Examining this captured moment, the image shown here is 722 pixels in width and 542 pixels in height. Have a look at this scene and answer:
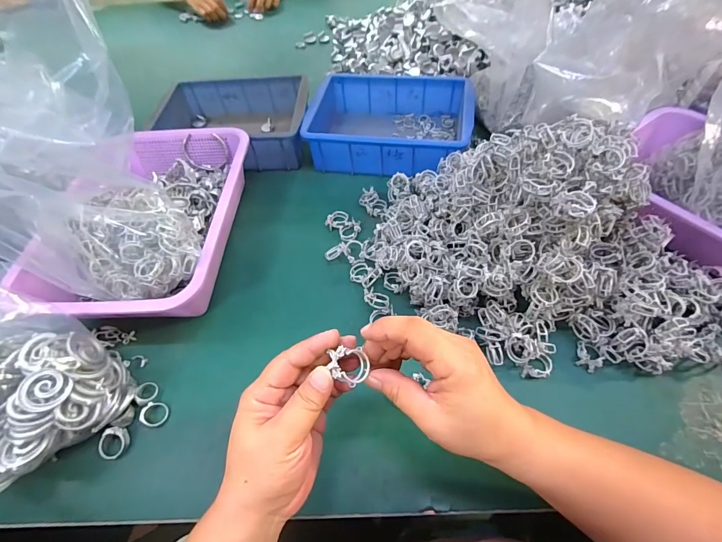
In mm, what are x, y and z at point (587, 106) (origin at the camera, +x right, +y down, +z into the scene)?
(261, -189, 404)

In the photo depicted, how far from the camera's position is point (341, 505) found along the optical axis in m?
0.311

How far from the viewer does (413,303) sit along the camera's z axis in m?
0.406

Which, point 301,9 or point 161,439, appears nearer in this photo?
point 161,439

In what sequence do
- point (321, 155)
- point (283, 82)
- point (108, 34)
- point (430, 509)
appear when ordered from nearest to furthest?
point (430, 509)
point (321, 155)
point (283, 82)
point (108, 34)

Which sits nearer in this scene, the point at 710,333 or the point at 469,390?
the point at 469,390

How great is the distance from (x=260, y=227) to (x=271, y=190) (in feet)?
0.257

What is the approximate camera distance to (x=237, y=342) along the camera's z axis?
41.4 cm

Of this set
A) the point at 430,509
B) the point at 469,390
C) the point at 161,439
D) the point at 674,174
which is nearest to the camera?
the point at 469,390

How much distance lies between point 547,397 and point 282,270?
339 millimetres

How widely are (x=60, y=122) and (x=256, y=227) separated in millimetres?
251

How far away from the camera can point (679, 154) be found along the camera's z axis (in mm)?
407

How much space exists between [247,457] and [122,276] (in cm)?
25.6

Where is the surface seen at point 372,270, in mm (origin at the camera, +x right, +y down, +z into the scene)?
(15, -1, 431)

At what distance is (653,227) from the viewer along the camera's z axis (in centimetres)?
34.8

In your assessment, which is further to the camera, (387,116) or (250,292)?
(387,116)

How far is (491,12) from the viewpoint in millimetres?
535

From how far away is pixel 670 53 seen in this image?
1.659ft

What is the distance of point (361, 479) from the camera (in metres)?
0.323

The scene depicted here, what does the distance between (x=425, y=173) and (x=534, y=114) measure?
166 mm

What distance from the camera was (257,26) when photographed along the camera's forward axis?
87.1cm

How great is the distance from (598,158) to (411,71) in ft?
1.419

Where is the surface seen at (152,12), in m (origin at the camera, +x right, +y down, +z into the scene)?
(-0.548, -0.679, 0.921)
